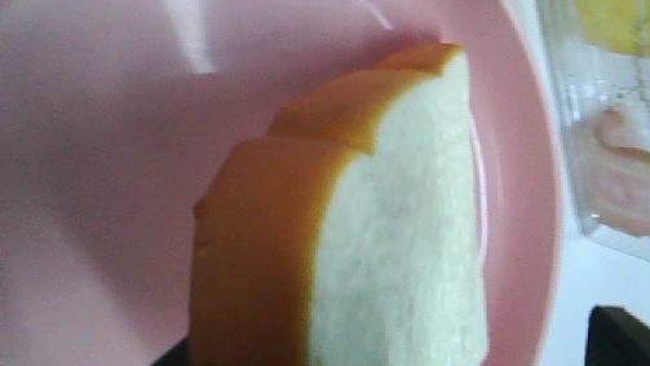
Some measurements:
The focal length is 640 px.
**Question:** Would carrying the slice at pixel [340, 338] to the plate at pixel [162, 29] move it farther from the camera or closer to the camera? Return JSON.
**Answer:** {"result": "farther"}

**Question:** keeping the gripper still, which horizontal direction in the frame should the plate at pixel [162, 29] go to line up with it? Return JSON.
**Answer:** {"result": "right"}

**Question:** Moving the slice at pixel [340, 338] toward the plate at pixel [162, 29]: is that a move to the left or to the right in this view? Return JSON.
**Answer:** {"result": "left"}

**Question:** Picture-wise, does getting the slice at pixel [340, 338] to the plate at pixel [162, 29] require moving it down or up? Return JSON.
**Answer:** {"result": "up"}

